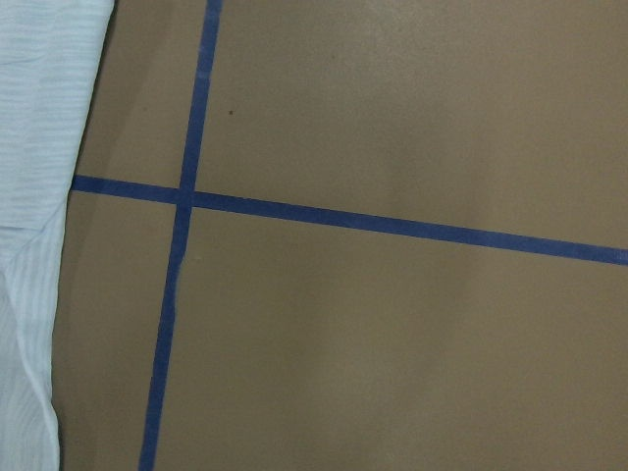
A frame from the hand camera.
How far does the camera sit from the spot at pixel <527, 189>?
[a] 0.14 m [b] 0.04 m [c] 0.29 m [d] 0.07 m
c
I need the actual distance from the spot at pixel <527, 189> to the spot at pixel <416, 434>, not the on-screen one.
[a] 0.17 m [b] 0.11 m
a
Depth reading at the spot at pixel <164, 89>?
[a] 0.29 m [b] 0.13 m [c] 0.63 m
a
